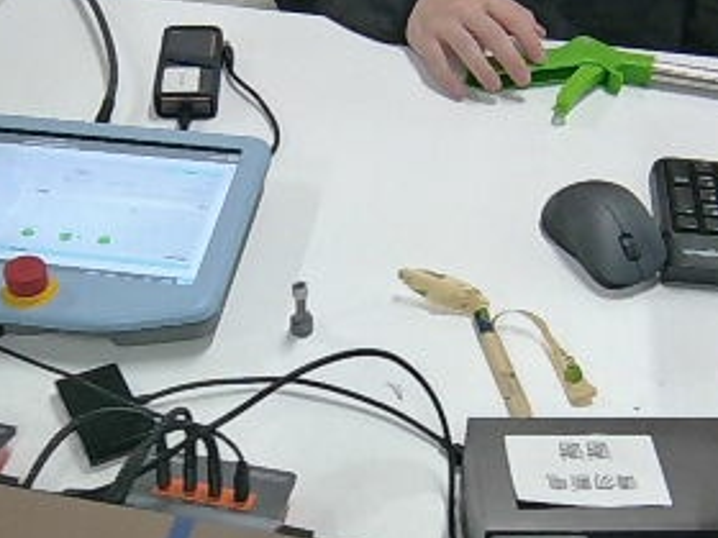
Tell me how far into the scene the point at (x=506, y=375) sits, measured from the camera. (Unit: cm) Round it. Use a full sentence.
The point at (x=506, y=375) lies at roughly 77cm from the camera.
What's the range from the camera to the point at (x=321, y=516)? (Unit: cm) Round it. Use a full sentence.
Along the camera's viewing axis, the point at (x=321, y=516) is 68cm out.
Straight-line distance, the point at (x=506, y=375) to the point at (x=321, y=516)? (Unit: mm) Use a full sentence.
The real-world distance between the point at (x=506, y=375) and the point at (x=321, y=516) is approximately 165mm.
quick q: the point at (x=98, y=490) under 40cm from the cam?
no
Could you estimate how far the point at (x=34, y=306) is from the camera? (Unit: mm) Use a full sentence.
The camera is separated from the point at (x=34, y=306) by 765mm.
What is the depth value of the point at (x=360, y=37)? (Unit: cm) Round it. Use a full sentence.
From the lens, the point at (x=360, y=37) is about 111cm away.
